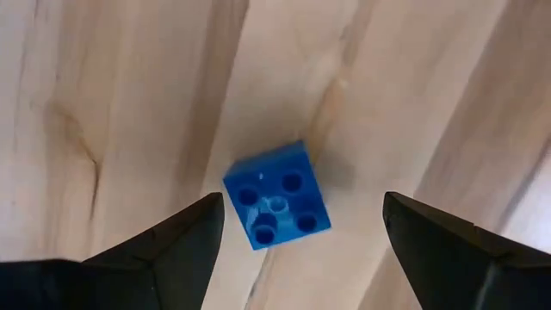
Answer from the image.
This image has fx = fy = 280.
Can you tell whether the small blue block at [277, 194] is broader than 0.6 in? (yes/no)
yes
